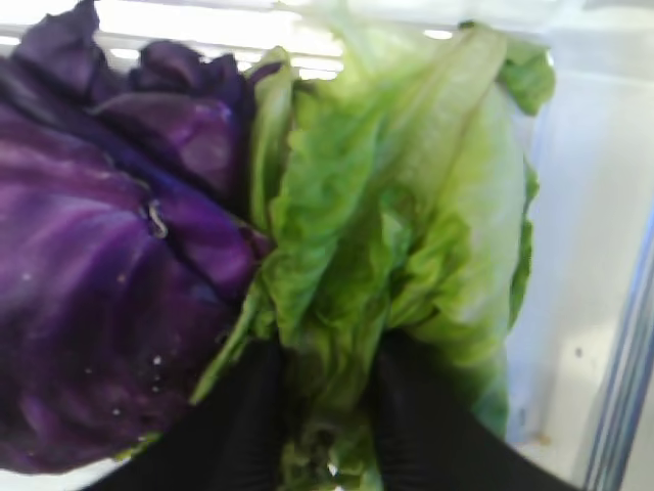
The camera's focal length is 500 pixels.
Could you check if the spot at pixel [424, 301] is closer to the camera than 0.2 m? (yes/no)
yes
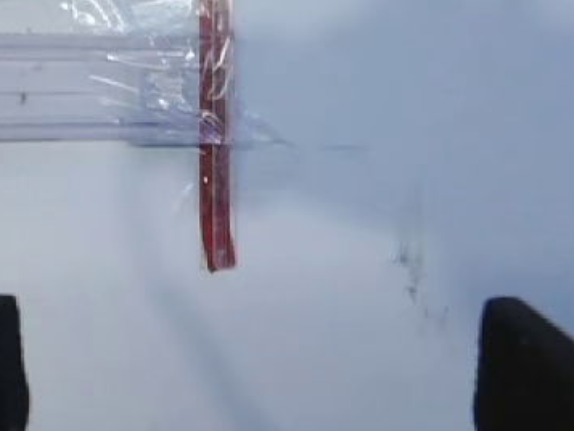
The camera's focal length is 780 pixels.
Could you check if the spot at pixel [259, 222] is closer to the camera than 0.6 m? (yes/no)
yes
